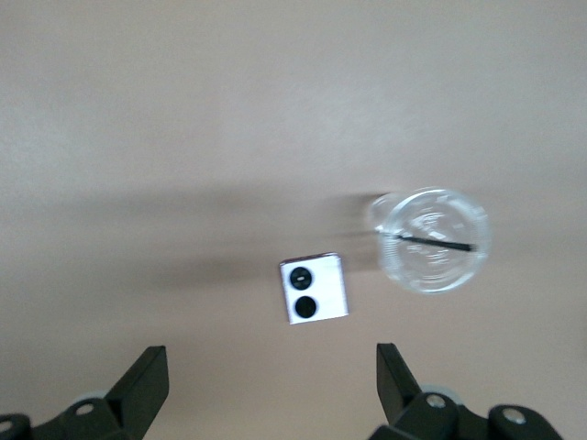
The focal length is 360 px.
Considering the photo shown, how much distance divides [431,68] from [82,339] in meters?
0.564

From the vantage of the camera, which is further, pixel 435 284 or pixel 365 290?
pixel 365 290

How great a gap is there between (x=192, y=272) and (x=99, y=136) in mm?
201

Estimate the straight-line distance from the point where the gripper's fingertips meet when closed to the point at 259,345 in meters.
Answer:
0.335

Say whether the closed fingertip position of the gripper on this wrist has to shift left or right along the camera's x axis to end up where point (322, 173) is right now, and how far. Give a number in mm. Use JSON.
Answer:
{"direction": "right", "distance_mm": 44}

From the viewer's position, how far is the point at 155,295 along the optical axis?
462mm

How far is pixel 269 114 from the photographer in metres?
0.424

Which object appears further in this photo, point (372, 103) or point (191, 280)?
point (191, 280)

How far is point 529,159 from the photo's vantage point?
44.2 centimetres

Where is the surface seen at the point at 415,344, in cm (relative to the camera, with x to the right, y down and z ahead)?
(16.5, 16.8, 48.4)

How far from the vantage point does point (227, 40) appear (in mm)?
408

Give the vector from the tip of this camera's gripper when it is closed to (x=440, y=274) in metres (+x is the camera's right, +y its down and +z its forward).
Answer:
(0.142, -0.012, 0.157)

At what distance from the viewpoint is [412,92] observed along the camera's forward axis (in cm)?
42.3

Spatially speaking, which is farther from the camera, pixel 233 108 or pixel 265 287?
pixel 265 287

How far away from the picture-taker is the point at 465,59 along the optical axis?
1.372 feet

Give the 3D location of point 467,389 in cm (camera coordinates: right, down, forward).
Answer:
(24.3, 23.8, 49.9)

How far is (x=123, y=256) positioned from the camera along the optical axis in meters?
0.451

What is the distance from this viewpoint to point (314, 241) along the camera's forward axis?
1.495 feet

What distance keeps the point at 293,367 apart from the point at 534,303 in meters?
0.339

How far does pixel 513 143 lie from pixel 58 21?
55.7cm

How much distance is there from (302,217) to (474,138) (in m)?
0.234

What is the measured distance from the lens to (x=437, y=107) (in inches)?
16.83

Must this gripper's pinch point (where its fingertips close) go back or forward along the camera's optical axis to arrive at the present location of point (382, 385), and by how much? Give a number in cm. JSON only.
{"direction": "back", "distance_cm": 2.6}

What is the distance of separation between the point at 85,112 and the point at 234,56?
18.9cm

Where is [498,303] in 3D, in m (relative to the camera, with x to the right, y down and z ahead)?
(0.274, 0.112, 0.476)
